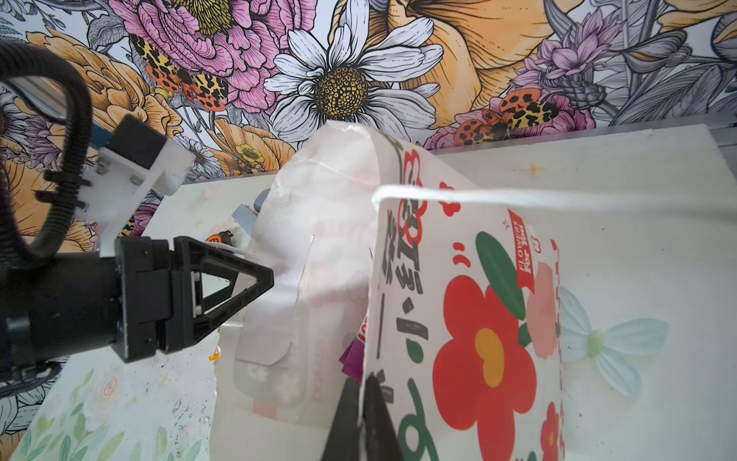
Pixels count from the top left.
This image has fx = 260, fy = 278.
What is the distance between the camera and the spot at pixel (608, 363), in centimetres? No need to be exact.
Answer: 27 cm
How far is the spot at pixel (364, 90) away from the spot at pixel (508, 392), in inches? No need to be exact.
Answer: 17 in
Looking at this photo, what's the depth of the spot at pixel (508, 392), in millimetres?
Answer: 156 mm
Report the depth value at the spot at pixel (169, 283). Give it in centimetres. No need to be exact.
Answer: 16 cm
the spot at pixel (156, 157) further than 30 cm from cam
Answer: No
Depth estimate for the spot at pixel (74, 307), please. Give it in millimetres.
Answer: 140 mm
